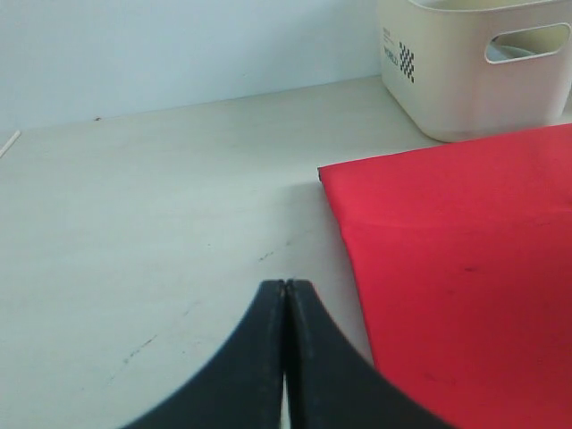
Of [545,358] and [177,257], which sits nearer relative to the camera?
[545,358]

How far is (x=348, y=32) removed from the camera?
2.006 feet

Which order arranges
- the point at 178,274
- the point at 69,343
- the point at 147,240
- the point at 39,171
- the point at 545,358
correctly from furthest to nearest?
the point at 39,171 → the point at 147,240 → the point at 178,274 → the point at 69,343 → the point at 545,358

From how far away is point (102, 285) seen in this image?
0.374 metres

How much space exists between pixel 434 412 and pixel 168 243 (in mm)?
261

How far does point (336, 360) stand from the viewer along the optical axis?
0.078 m

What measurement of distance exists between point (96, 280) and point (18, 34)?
1.307ft

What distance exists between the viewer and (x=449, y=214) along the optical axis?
36.3cm

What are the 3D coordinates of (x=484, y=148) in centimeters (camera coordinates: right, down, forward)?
(19.1, -4.4, 42.2)

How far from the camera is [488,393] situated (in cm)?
24.2

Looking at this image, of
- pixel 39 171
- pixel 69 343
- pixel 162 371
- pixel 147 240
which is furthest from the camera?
pixel 39 171

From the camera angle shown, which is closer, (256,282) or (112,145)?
(256,282)

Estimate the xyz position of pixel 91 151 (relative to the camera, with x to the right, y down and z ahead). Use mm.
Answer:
(-253, -57, 581)

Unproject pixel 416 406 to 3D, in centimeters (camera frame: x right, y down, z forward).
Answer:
(1.9, 3.1, 6.5)

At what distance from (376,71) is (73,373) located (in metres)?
0.536

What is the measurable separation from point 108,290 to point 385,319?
0.226 m

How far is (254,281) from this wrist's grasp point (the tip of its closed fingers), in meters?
0.237

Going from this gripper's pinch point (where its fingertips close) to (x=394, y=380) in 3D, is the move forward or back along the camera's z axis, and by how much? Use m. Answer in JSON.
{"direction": "forward", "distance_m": 0.133}

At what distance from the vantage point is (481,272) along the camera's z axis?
0.312m

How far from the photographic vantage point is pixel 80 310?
1.161 feet

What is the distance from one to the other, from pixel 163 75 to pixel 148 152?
138 mm

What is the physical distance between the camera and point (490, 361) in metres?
0.257

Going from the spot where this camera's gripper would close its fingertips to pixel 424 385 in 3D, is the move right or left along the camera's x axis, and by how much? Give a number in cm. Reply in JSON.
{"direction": "right", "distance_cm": 7.7}

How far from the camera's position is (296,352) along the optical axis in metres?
0.088

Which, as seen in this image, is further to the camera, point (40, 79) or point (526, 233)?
point (40, 79)

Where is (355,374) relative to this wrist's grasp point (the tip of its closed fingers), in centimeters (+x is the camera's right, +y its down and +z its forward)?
(1.0, -0.2, -4.6)
